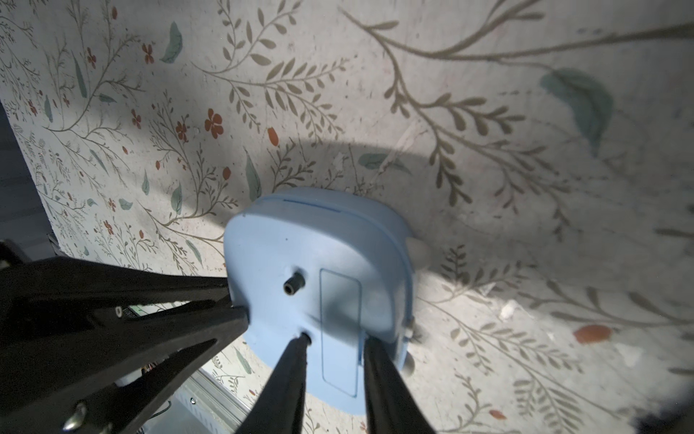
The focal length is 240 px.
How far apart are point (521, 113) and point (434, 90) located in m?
0.030

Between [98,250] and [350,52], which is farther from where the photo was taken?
[98,250]

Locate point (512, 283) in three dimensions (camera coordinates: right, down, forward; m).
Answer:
(0.073, 0.027, 0.100)

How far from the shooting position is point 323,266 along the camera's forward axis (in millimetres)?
94

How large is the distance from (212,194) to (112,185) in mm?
169

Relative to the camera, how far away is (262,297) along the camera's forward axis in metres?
0.118

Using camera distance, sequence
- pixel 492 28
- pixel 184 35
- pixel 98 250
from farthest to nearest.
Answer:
pixel 98 250 > pixel 184 35 > pixel 492 28

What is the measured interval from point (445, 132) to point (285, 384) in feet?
0.321

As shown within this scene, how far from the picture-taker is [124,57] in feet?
0.589

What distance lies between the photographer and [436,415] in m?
0.141

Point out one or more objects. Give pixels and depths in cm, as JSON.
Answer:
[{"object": "cover panel", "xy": [340, 331], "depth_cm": 10.0}]

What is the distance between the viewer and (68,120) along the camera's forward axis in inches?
10.40

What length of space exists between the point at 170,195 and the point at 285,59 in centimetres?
15.9

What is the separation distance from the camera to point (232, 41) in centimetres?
12.9

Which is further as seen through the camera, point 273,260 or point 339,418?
point 339,418

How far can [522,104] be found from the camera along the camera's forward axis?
0.268 feet

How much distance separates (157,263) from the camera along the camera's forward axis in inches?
10.45

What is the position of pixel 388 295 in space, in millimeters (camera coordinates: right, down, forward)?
(18, 28, 87)
